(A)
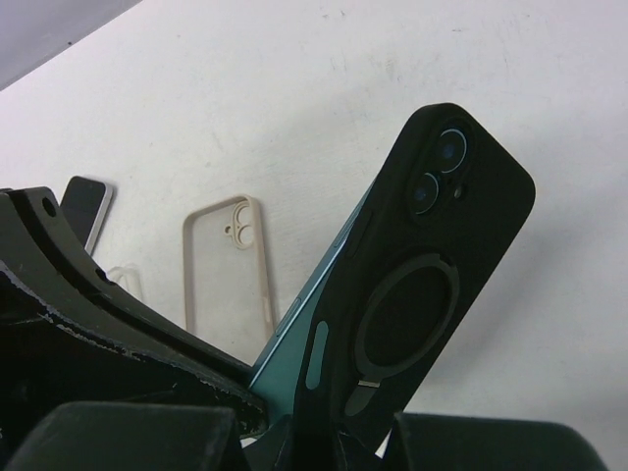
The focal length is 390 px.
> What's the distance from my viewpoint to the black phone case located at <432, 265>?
Somewhere near 12.2cm.
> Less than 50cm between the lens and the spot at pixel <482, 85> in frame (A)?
Yes.
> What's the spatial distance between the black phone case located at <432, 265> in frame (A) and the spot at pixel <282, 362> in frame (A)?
Roughly 5.7cm in a straight line.
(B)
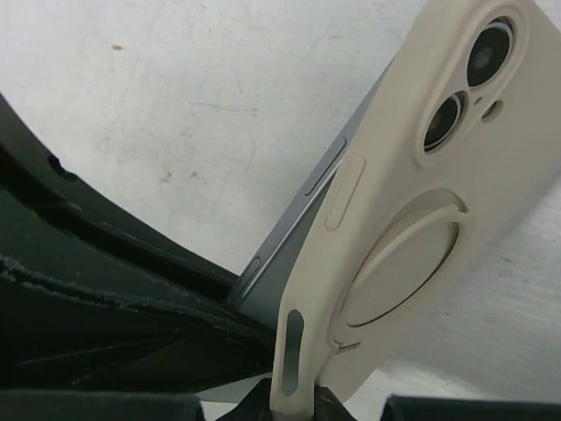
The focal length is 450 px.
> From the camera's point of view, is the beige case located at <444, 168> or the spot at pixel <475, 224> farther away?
The spot at pixel <475, 224> is further.
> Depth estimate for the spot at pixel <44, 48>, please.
Around 32.7cm.
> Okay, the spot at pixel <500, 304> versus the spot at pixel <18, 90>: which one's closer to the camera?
The spot at pixel <500, 304> is closer to the camera.
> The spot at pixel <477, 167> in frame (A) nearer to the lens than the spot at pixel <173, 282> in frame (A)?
Yes.
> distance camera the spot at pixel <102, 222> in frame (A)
34.8cm.
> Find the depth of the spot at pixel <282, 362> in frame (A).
That's 12.3cm.
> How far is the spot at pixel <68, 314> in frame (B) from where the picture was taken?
Roughly 9.9cm.
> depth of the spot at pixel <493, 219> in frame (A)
I'd say 12.9cm.
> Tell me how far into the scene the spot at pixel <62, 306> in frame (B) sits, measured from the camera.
Its depth is about 9.7cm.
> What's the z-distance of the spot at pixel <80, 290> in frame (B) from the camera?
Around 9.7cm.
